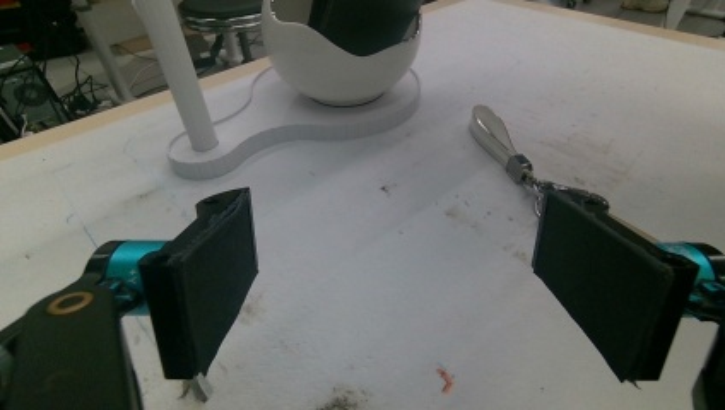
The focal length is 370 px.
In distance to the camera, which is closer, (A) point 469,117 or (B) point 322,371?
(B) point 322,371

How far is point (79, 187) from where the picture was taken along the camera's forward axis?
27.7 cm

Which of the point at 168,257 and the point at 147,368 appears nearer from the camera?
the point at 168,257

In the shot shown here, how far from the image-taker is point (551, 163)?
291 millimetres

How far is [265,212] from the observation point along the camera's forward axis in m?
0.254

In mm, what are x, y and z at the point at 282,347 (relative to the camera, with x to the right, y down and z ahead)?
(-39, 71, 183)

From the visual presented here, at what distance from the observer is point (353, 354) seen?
0.592 ft

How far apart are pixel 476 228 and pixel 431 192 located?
43 millimetres

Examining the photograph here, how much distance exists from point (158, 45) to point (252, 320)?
0.599ft

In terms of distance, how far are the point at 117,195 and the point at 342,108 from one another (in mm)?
190

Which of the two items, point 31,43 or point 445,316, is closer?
point 445,316

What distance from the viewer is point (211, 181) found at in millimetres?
279

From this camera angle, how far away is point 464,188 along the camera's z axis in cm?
26.9

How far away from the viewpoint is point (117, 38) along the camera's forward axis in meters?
1.489

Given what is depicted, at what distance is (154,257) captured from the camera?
6.9 centimetres

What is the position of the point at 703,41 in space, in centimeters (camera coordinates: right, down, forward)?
(44.0, -20.8, 47.4)

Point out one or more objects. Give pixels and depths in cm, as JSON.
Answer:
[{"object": "post", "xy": [175, 70], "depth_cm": 24.6}]
